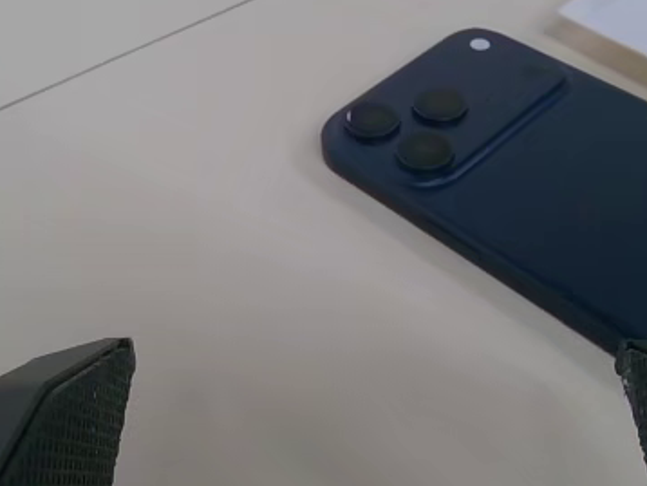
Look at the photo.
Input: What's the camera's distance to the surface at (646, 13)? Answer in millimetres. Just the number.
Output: 254
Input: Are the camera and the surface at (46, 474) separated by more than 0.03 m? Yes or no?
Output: yes
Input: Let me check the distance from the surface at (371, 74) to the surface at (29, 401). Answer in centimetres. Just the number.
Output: 19.6
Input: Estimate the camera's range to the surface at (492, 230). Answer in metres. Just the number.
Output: 0.181
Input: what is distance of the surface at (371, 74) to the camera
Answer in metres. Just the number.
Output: 0.246
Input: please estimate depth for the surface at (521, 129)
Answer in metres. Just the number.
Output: 0.208
